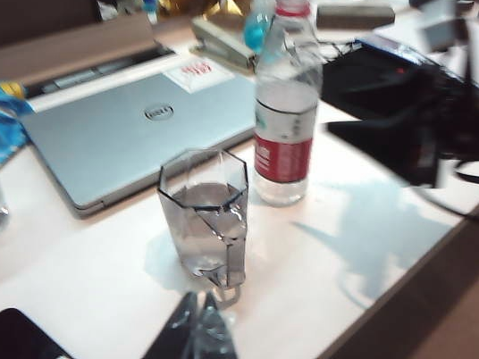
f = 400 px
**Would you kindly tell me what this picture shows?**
A robot's wrist or hand-held camera looks over a cluttered white table with several everyday items on it.

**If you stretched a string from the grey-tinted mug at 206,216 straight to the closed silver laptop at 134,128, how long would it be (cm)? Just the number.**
26.8

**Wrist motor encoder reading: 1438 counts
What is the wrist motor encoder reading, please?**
1438 counts

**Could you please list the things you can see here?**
Laptop, glass, plastic bottle, table, black gripper

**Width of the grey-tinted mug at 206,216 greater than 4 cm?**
yes

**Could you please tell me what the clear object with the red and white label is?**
It is a plastic bottle.

